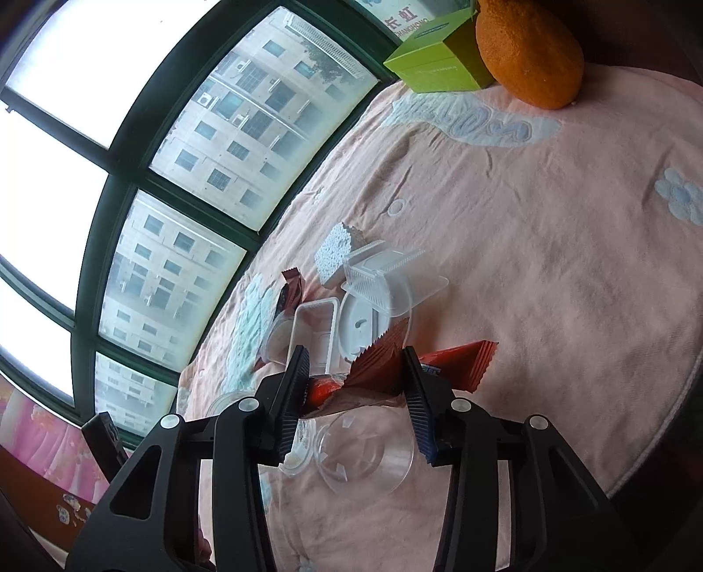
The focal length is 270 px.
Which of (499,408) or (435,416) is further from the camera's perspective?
(499,408)

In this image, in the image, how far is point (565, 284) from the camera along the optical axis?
4.85 inches

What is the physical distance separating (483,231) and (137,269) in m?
0.845

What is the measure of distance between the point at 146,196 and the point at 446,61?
0.727 meters

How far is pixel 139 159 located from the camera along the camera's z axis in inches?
18.04

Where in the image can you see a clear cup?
(365, 453)

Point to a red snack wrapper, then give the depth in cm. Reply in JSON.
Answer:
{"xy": [378, 365], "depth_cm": 9.9}

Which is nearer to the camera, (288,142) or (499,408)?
(499,408)

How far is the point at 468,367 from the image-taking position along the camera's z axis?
4.28 inches

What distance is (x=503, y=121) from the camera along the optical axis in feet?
0.710

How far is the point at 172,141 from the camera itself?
500mm

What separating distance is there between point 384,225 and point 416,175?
0.237 feet

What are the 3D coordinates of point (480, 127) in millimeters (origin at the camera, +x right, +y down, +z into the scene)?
(141, -176, 243)

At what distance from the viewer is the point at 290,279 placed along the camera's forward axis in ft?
0.968

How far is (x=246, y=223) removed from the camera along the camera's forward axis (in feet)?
2.250

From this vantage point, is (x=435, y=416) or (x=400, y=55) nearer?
(x=435, y=416)

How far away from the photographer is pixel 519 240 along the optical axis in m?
0.161

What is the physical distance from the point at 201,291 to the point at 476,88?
82.2 centimetres

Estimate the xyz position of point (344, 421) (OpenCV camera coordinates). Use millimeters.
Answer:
(-8, 117, 212)
